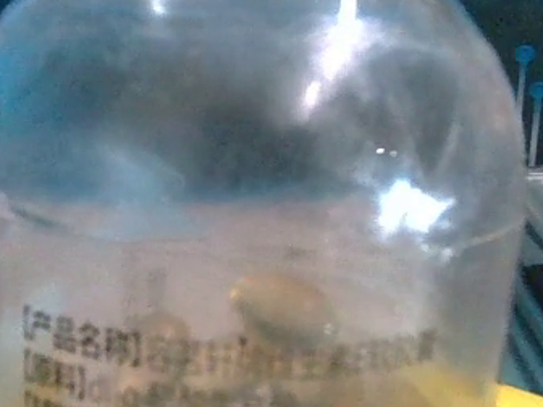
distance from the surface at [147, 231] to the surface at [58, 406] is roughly 0.6 in
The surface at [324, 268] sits 1.9 in from the camera.
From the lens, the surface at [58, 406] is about 1.9 in away.
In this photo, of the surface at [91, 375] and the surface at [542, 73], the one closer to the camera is the surface at [91, 375].
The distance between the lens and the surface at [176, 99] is 1.8 in.
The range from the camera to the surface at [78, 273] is 1.8 in.
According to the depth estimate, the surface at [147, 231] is 1.8 in from the camera.
